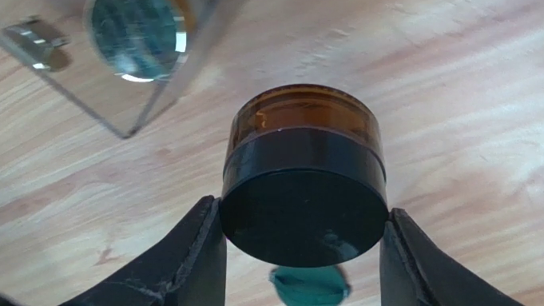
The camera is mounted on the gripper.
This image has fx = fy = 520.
The estimated depth of point (367, 172) from the camera is 127 mm.
The additional distance from the camera to point (169, 171), beyond point (510, 117), is 74 mm.
From point (186, 272) to point (169, 171) it is 280 mm.
The front-to-back separation from point (283, 125) back to point (116, 105) is 222 mm.
Comparing how far point (314, 252) and point (186, 272) are from the camera, the farther is point (314, 252).
